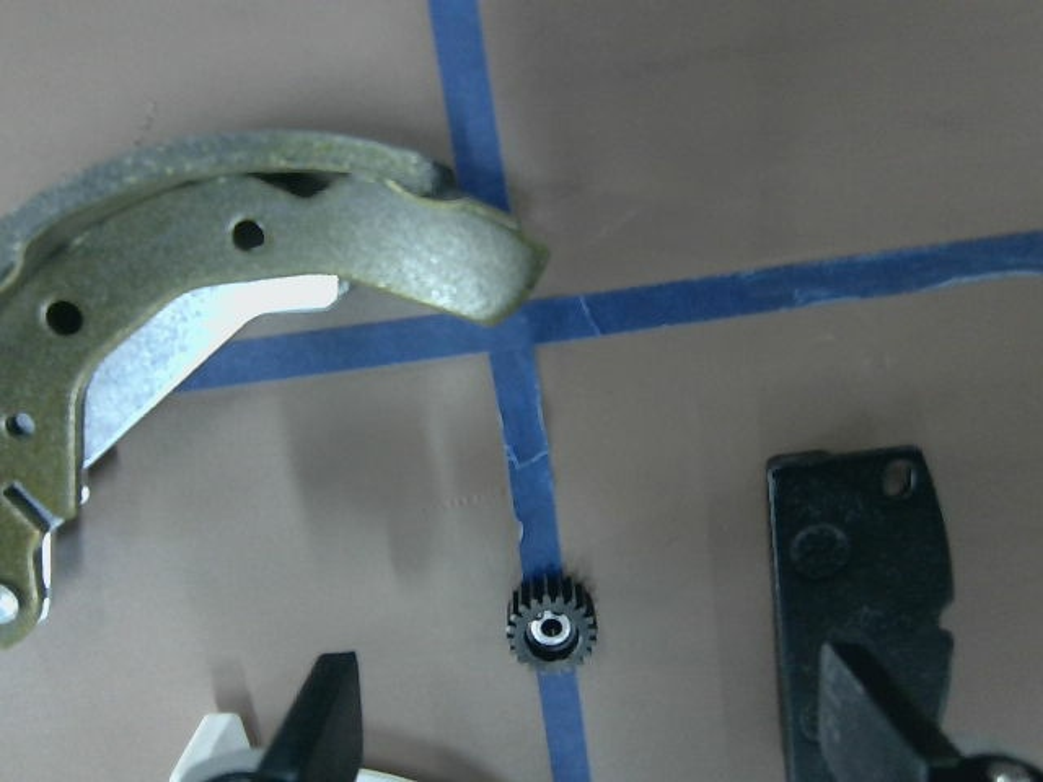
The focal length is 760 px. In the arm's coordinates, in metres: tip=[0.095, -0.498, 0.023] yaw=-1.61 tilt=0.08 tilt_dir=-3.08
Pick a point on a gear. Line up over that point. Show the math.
Gear: at (551, 623)
Where the gripper would land: (577, 617)
Gap right in the picture ≈ -0.006 m
Gap up in the picture ≈ -0.001 m
Picture right, in the arm's axes = (cos(yaw), sin(yaw)) = (cos(-1.61), sin(-1.61)) = (-0.039, -0.999)
Picture up, in the arm's axes = (-sin(yaw), cos(yaw)) = (0.999, -0.039)
Move = gap right × picture right + gap up × picture up = -0.006 × (-0.039, -0.999) + (-0.001) × (0.999, -0.039) = (-0.001, 0.006) m
Goal = tip + move = (0.095, -0.498) + (-0.001, 0.006) = (0.094, -0.492) m
Distance to move = √((-0.001)² + 0.006²) = 0.006 m
Lined up already (within 0.02 m)? 0.006 < 0.02, so yes
